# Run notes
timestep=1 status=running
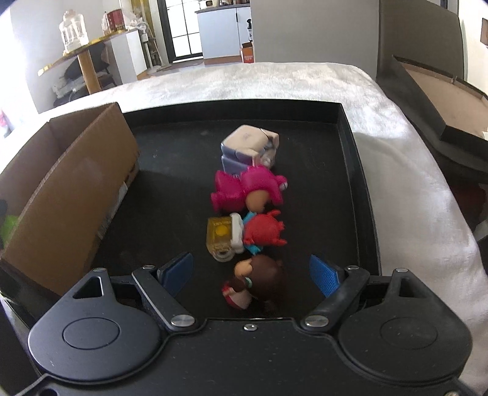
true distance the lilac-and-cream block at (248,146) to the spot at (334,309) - 153 mm
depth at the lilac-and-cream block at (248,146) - 189 mm
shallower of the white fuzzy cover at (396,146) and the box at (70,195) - The box
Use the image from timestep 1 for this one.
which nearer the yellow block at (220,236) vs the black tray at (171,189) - The yellow block
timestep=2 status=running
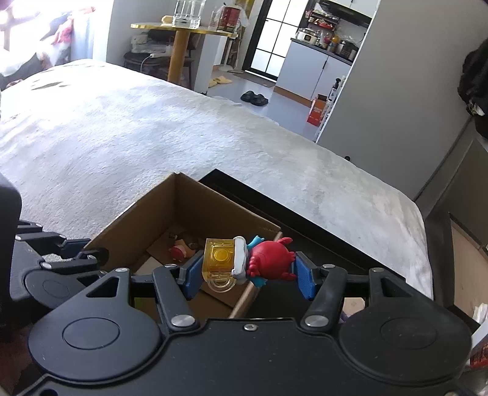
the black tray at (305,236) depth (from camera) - 358 mm
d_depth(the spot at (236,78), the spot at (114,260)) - 2267 mm
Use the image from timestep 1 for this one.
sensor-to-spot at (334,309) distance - 61 mm
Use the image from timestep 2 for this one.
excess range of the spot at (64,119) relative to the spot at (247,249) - 303 mm
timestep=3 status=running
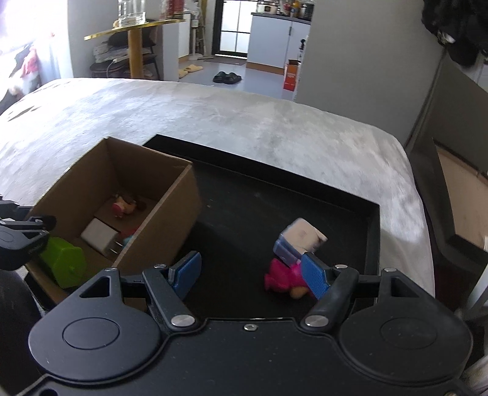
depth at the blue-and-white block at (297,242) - 234 mm
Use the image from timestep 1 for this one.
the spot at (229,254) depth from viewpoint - 153 mm
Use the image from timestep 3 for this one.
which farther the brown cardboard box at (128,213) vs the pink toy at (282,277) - The brown cardboard box
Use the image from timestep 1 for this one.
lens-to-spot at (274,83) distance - 429 mm
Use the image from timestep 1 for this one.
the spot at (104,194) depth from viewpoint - 176 mm
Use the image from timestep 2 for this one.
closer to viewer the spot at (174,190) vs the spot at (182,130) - The spot at (174,190)
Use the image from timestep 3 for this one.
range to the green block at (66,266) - 170 mm
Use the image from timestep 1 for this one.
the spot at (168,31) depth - 2272 mm
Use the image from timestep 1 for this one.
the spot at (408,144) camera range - 234 mm
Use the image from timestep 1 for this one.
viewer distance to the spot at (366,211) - 154 mm
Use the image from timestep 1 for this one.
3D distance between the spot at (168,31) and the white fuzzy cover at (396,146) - 3258 mm
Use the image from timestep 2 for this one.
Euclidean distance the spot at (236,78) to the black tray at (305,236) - 2625 mm
